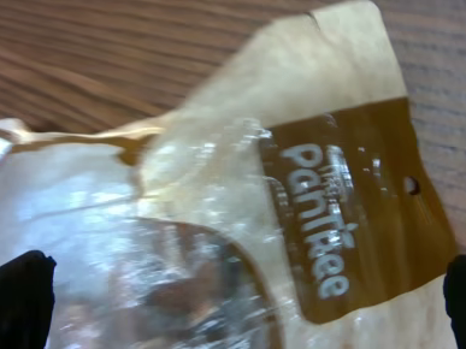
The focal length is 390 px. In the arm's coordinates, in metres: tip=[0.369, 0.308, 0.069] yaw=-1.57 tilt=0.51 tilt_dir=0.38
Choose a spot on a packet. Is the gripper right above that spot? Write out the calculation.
Packet: pixel (236, 220)
Going straight down, the gripper lands at: (289, 226)
Offset right in the picture ≈ -0.021 m
Offset up in the picture ≈ 0.002 m
Picture right, in the arm's axes = (cos(yaw), sin(yaw)) = (cos(-1.57), sin(-1.57)) = (0.001, -1.000)
Picture up, in the arm's axes = (-sin(yaw), cos(yaw)) = (1.000, 0.001)
Move = offset right * picture right + offset up * picture up = -0.021 * (0.001, -1.000) + 0.002 * (1.000, 0.001) = (0.002, 0.021) m
Goal = tip + move = (0.369, 0.308) + (0.002, 0.021) = (0.371, 0.329) m
Length of the move = sqrt(0.002^2 + 0.021^2) = 0.021 m
Lined up (within 0.02 m)? 0.021 >= 0.02, so no
